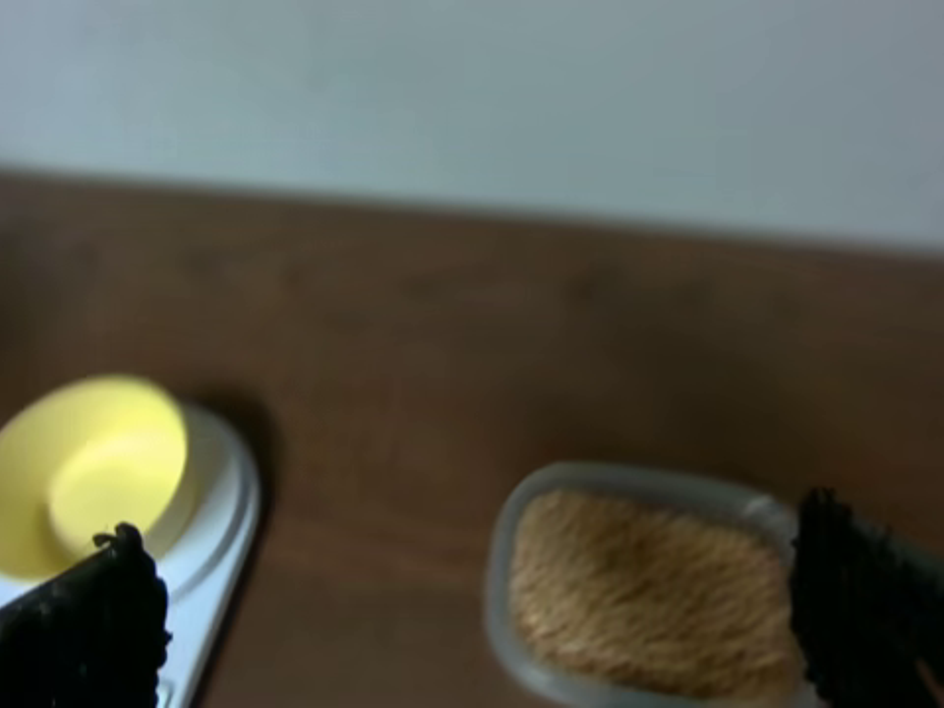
**Compared with panning right, does panning the camera left carry less or more chance of the scale at (199, 563) blocking the middle of the view?**
More

**Suppose a robot drags the pale yellow round bowl at (81, 465) a little to the left. Relative to the image, is that toward the centre or away from the centre?**
Away from the centre

